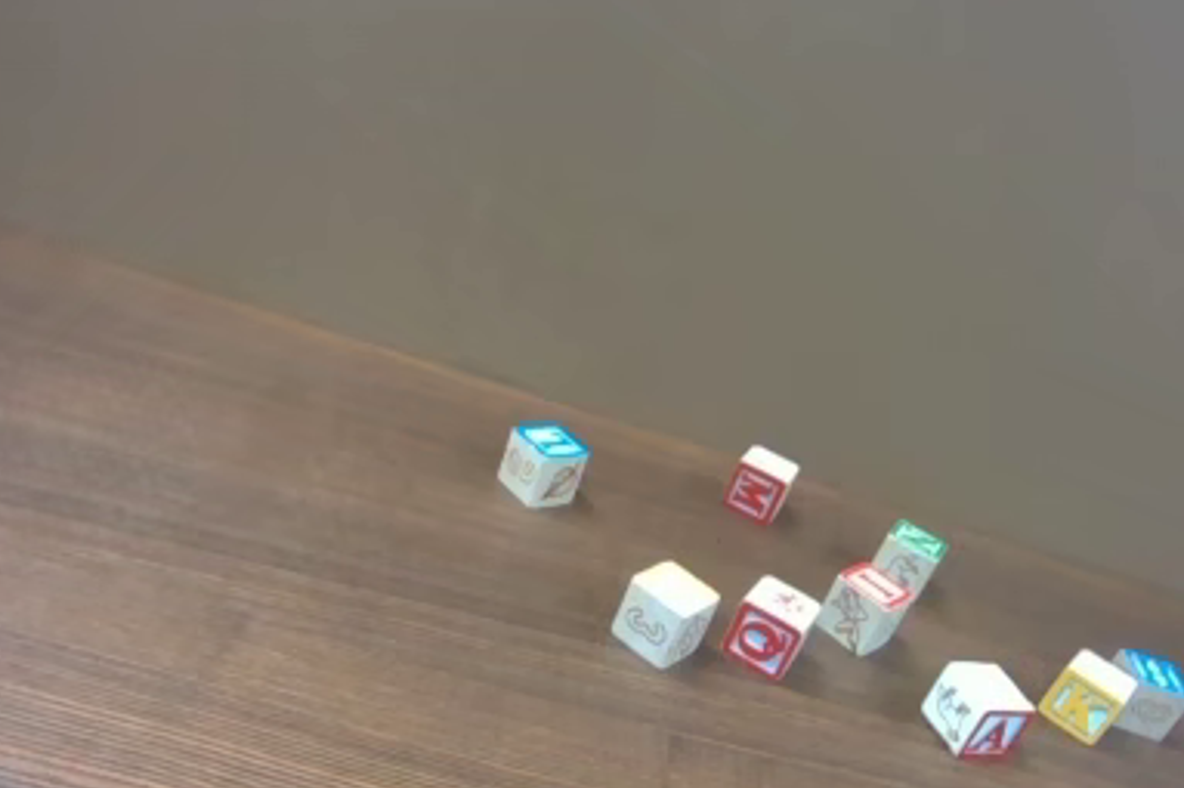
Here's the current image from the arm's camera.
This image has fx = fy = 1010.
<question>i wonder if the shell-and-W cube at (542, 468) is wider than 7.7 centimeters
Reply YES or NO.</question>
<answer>NO</answer>
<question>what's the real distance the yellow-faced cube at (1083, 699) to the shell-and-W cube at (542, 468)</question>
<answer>Roughly 28.3 centimeters</answer>
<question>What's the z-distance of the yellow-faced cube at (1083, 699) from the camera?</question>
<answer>Roughly 47.8 centimeters</answer>
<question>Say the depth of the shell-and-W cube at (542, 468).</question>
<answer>Roughly 49.6 centimeters</answer>
